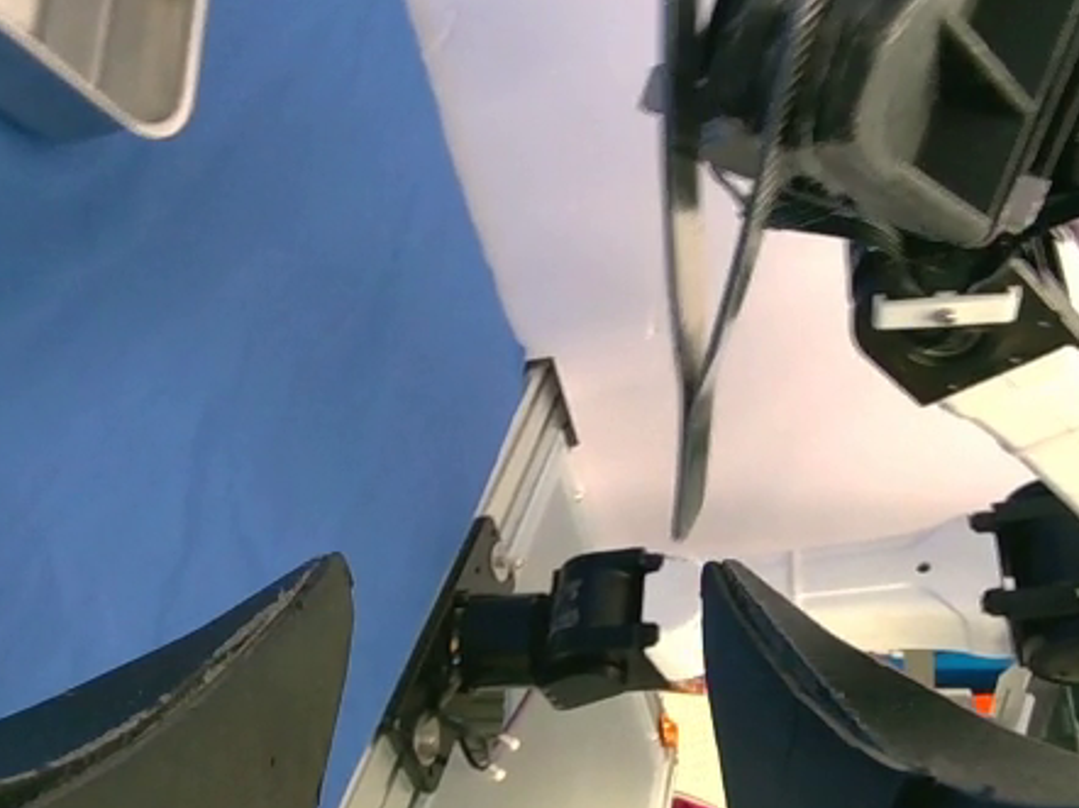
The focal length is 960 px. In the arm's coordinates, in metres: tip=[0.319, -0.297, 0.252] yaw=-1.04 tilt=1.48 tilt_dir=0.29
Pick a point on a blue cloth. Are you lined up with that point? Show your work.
Blue cloth: at (113, 379)
Where the gripper would land if lowered vertically: left of the picture
Error right in the picture: about 0.112 m
Error up in the picture: about 0.137 m
Picture right, in the arm's axes = (cos(yaw), sin(yaw)) = (cos(-1.04), sin(-1.04)) = (0.506, -0.862)
Picture up, in the arm's axes = (-sin(yaw), cos(yaw)) = (0.862, 0.506)
Move = error right * picture right + error up * picture up = 0.112 * (0.506, -0.862) + 0.137 * (0.862, 0.506) = (0.175, -0.027) m
New position = tip + move = (0.319, -0.297) + (0.175, -0.027) = (0.494, -0.324) m
Length of the move = sqrt(0.175^2 + (-0.027)^2) = 0.177 m
Lined up (within 0.02 m)? 0.177 >= 0.02, so no
